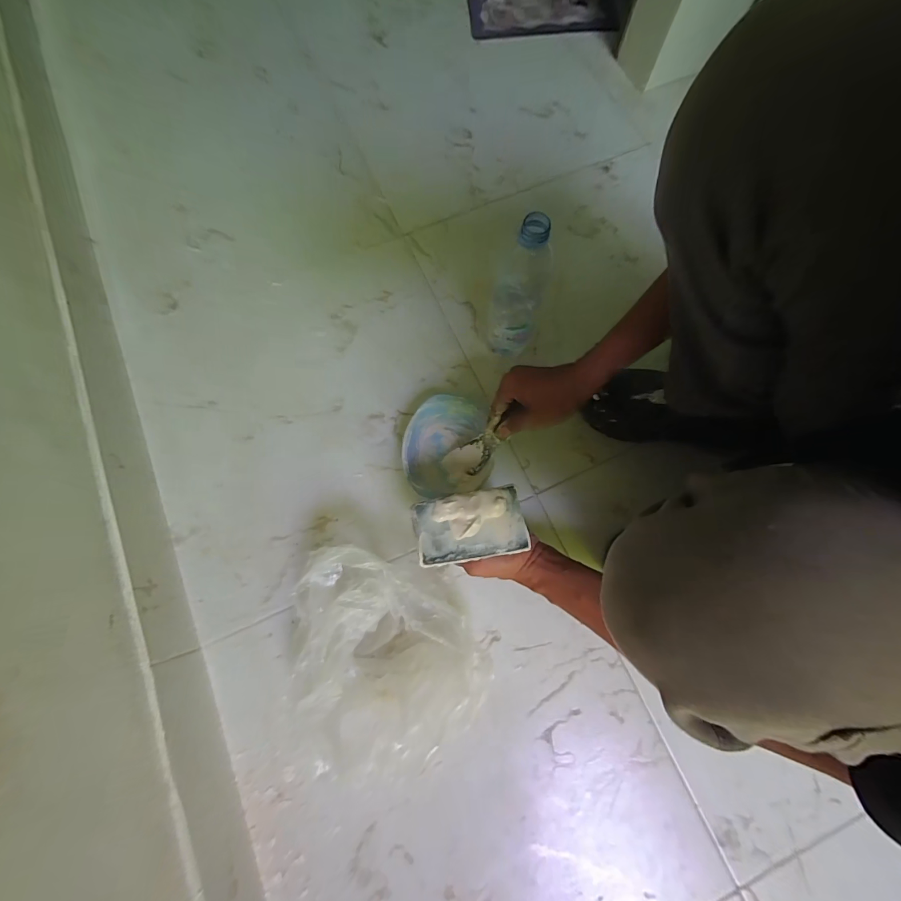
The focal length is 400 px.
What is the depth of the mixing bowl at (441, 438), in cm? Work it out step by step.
Opposite edges: (441, 394), (441, 498)
Actual size ≈ 14.7 cm
Apparent size = 498 − 394 = 104 px
Distance = focal length × actual size ÷ apparent size = 400 × 14.7 ÷ 104 = 56.5 cm
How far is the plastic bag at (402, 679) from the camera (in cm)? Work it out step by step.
Opposite edges: (361, 548), (361, 783)
Actual size ≈ 27.7 cm
Apparent size = 783 − 548 = 235 px
Distance = focal length × actual size ÷ apparent size = 400 × 27.7 ÷ 235 = 47.1 cm
